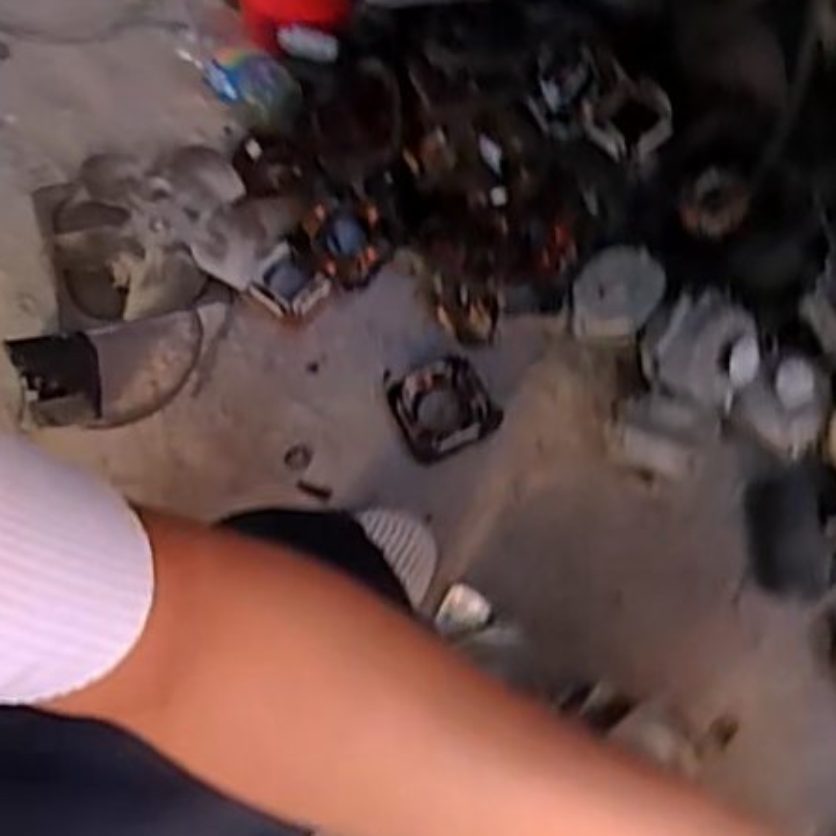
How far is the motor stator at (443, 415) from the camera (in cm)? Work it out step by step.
Opposite edges: (395, 425), (486, 384)
Real size ≈ 9.0 cm
Size in pixels = √((486 - 395)² + (425 - 384)²) = 100 px
Focal length ≈ 1080 px
Distance = focal length · real size / size in pixels = 1080 · 9.0 / 100 = 97.2 cm
